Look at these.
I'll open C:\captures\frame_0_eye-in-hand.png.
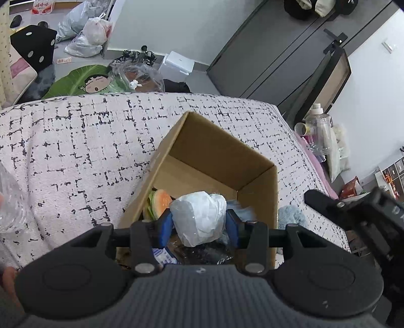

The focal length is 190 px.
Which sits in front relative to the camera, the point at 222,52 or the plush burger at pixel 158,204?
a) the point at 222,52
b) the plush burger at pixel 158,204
b
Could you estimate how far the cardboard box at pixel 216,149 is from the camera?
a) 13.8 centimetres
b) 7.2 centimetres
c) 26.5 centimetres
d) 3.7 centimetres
c
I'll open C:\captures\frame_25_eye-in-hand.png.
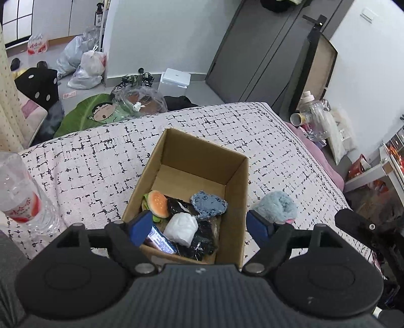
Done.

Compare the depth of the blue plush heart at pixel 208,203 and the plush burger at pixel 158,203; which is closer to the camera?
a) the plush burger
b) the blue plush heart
a
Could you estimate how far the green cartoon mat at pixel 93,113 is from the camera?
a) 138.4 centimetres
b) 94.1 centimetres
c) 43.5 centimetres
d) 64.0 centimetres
b
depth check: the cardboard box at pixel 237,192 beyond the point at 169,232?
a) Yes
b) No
a
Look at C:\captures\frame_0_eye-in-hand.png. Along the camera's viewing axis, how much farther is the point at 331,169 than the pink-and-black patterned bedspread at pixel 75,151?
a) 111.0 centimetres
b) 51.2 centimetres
b
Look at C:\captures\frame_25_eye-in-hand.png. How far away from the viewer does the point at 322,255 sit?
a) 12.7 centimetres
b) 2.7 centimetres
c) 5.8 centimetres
c
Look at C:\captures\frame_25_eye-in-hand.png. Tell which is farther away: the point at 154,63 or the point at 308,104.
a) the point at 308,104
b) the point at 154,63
b
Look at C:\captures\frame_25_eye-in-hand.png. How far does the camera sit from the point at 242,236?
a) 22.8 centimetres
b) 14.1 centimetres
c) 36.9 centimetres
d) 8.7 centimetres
a
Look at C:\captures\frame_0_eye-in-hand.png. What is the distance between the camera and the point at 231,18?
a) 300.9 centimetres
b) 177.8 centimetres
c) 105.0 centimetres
c
